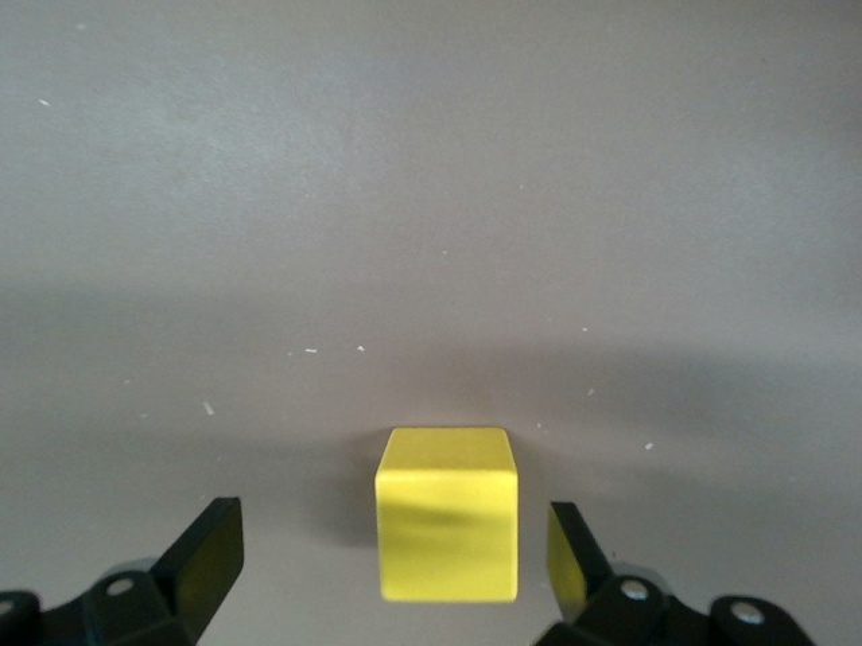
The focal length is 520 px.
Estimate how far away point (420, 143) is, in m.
0.209
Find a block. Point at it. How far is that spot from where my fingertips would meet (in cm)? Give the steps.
Where the fingertips would meet: pixel (400, 514), depth ≈ 16.4 cm
Block: pixel (447, 532), depth ≈ 18.4 cm
Forward = object depth - fingertip depth = 18.4 - 16.4 = 2.0 cm
Right of the fingertips ≈ 1.6 cm
Down from the fingertips ≈ 1.4 cm
Total distance = √(forward² + right² + down²) = √(2.0² + 1.6² + 1.4²) = 2.9 cm
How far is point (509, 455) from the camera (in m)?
0.198
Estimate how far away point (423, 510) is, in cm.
18.4
